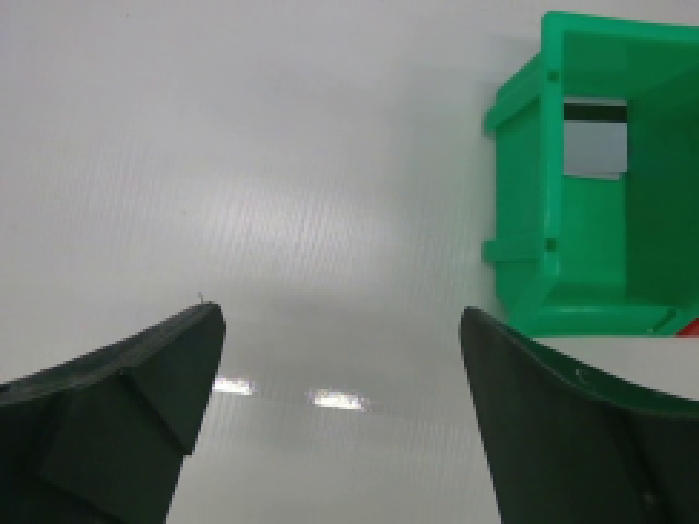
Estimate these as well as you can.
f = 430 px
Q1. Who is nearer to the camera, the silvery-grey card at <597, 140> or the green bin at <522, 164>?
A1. The green bin

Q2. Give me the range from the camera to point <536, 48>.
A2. 11.9 in

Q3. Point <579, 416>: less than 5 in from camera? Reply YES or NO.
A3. YES

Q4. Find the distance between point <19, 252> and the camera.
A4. 10.3 in

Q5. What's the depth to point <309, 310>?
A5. 11.1 in

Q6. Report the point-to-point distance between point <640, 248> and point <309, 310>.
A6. 9.1 in

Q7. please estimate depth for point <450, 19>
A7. 11.7 in

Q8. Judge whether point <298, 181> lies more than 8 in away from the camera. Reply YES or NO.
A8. YES

